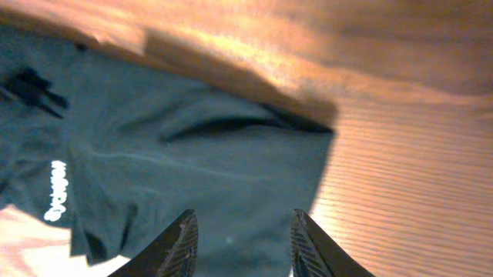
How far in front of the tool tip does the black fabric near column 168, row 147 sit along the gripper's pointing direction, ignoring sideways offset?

0.128 m

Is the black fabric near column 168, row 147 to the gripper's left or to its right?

left

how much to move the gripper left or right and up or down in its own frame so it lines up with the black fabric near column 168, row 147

0.069 m left, 0.030 m down

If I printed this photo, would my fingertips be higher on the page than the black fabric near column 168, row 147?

no

